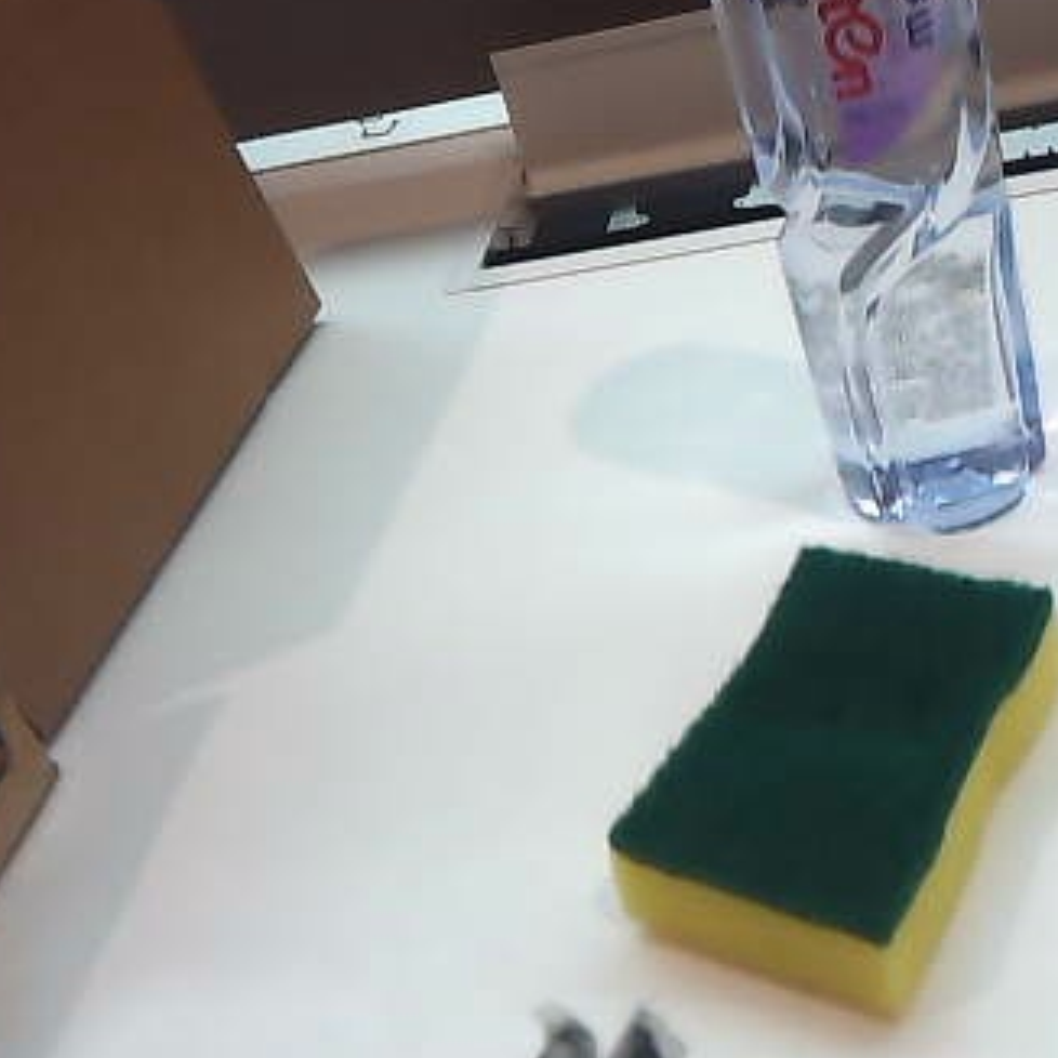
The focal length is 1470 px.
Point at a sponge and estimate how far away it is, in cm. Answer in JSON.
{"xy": [838, 774], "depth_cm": 32.5}
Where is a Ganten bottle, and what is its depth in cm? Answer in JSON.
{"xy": [871, 118], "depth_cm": 34.1}
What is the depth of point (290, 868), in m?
0.380
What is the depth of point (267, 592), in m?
0.477
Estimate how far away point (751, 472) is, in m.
0.466
